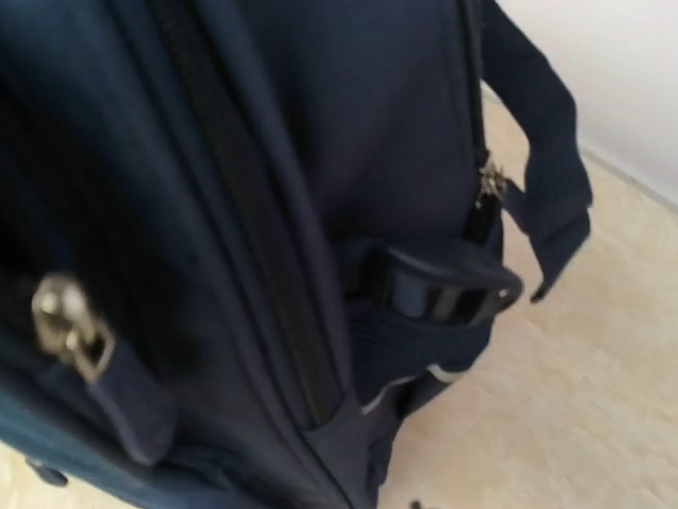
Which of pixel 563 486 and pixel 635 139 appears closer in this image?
pixel 563 486

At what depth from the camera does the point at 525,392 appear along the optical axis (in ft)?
1.182

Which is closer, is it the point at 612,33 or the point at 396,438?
the point at 396,438

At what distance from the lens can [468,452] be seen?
333mm

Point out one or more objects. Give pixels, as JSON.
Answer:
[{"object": "plastic buckle", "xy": [440, 280]}]

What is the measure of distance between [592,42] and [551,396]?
360 millimetres

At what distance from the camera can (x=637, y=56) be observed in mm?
467

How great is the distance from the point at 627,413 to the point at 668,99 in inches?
12.18

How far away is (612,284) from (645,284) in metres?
0.032

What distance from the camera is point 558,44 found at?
528 mm

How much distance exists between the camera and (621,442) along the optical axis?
333mm

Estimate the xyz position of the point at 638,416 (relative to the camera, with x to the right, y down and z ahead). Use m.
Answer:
(0.216, 0.115, 0.345)

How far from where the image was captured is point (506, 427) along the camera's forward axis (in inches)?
13.53

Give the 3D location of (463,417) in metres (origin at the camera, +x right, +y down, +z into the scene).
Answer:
(0.087, 0.109, 0.349)

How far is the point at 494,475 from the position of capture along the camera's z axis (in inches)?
12.68

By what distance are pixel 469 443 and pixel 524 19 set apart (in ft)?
1.473

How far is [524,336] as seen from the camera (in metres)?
0.391

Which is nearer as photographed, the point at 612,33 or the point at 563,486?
the point at 563,486
